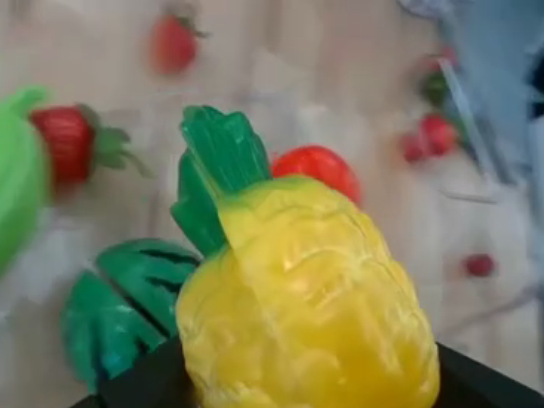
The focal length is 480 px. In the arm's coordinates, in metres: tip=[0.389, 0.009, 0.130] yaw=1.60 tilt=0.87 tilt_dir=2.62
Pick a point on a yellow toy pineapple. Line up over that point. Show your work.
Yellow toy pineapple: at (310, 350)
Spot straight below the gripper: (301, 356)
Gap right in the picture ≈ -0.021 m
Gap up in the picture ≈ -0.007 m
Picture right, in the arm's axes = (cos(yaw), sin(yaw)) = (cos(1.60), sin(1.60)) = (-0.029, 1.000)
Picture up, in the arm's axes = (-sin(yaw), cos(yaw)) = (-1.000, -0.029)
Move = gap right · picture right + gap up · picture up = -0.021 · (-0.029, 1.000) + (-0.007) · (-1.000, -0.029) = (0.008, -0.021) m
New position = tip + move = (0.389, 0.009) + (0.008, -0.021) = (0.397, -0.012) m
Distance to move = √(0.008² + (-0.021)²) = 0.022 m
Already lined up (within 0.02 m)? 0.022 ≥ 0.02, so no
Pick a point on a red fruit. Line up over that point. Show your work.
Red fruit: at (310, 160)
Spot straight below the gripper: (301, 356)
Gap right in the picture ≈ 0.069 m
Gap up in the picture ≈ 0.120 m
Picture right, in the arm's axes = (cos(yaw), sin(yaw)) = (cos(1.60), sin(1.60)) = (-0.029, 1.000)
Picture up, in the arm's axes = (-sin(yaw), cos(yaw)) = (-1.000, -0.029)
Move = gap right · picture right + gap up · picture up = 0.069 · (-0.029, 1.000) + 0.120 · (-1.000, -0.029) = (-0.122, 0.066) m
New position = tip + move = (0.389, 0.009) + (-0.122, 0.066) = (0.267, 0.075) m
Distance to move = √((-0.122)² + 0.066²) = 0.139 m
Already lined up (within 0.02 m)? 0.139 ≥ 0.02, so no
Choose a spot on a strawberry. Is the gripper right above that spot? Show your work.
Strawberry: at (86, 143)
Spot straight below the gripper: (301, 356)
Gap right in the picture ≈ -0.039 m
Gap up in the picture ≈ 0.095 m
Picture right, in the arm's axes = (cos(yaw), sin(yaw)) = (cos(1.60), sin(1.60)) = (-0.029, 1.000)
Picture up, in the arm's axes = (-sin(yaw), cos(yaw)) = (-1.000, -0.029)
Move = gap right · picture right + gap up · picture up = -0.039 · (-0.029, 1.000) + 0.095 · (-1.000, -0.029) = (-0.094, -0.042) m
New position = tip + move = (0.389, 0.009) + (-0.094, -0.042) = (0.295, -0.033) m
Distance to move = √((-0.094)² + (-0.042)²) = 0.103 m
Lined up (within 0.02 m)? 0.103 ≥ 0.02, so no
